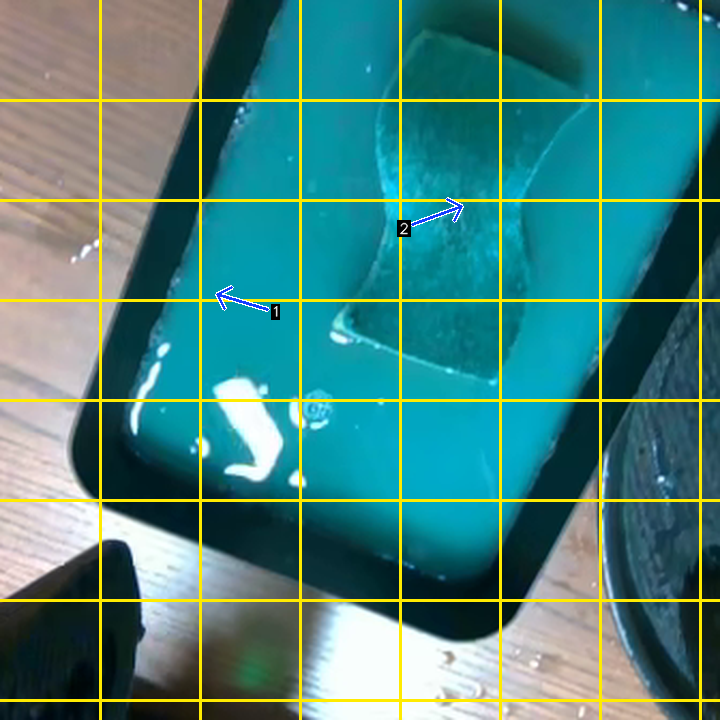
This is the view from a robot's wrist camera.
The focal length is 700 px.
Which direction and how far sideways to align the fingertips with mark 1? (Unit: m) left 0.079 meters
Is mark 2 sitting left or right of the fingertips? right
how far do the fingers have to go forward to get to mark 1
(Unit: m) 0.191 meters
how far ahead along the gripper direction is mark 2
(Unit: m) 0.179 meters
